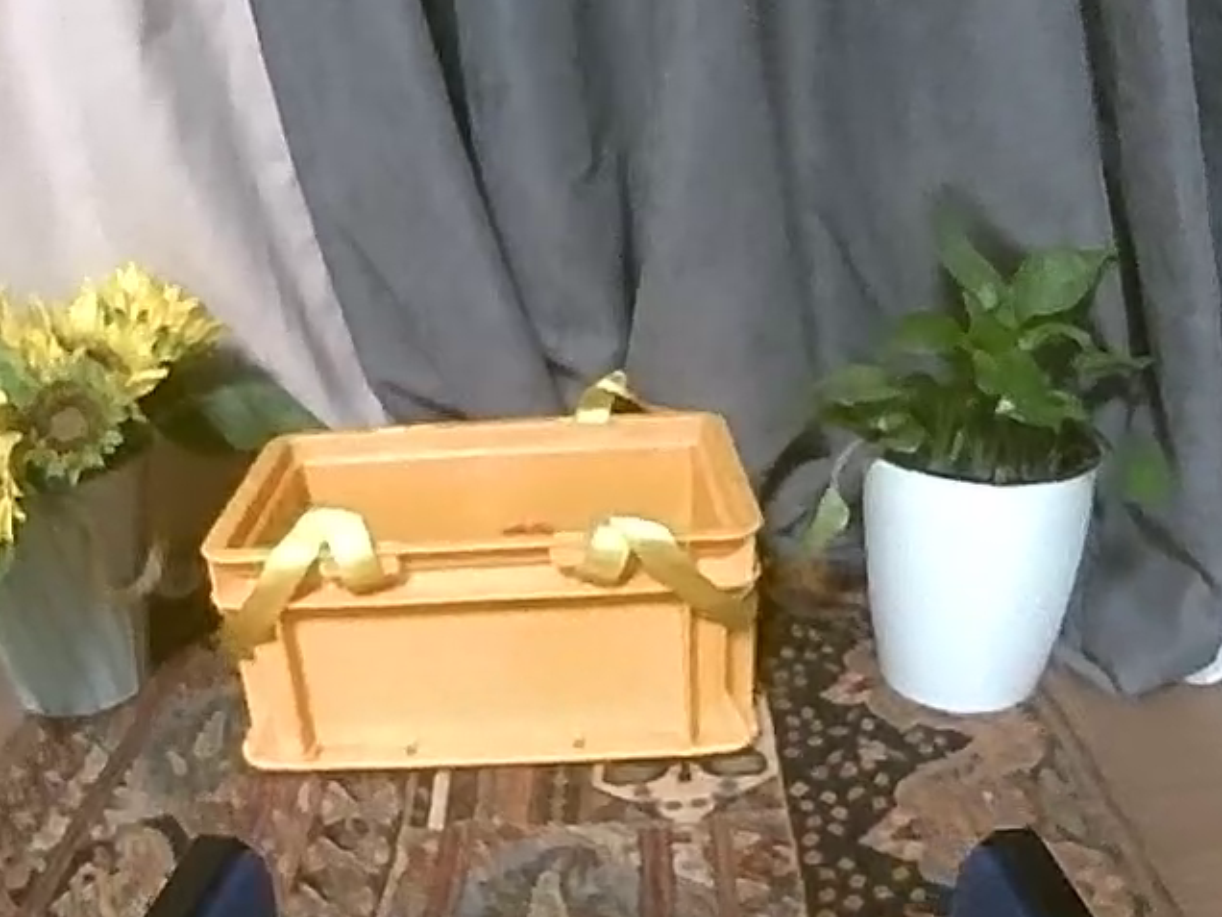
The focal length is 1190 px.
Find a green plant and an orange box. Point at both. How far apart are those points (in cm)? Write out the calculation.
Green plant: at (984, 387), depth ≈ 60.3 cm
Orange box: at (494, 587), depth ≈ 60.9 cm
Offset across the image ≈ 27.7 cm
Depth offset = 60.9 - 60.3 = 0.6 cm
Distance = √(offset across the image² + depth offset²) = √(27.7² + 0.6²) = 27.7 cm
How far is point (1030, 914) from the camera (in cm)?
9.5
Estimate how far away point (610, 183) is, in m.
0.74
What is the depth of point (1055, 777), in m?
0.62
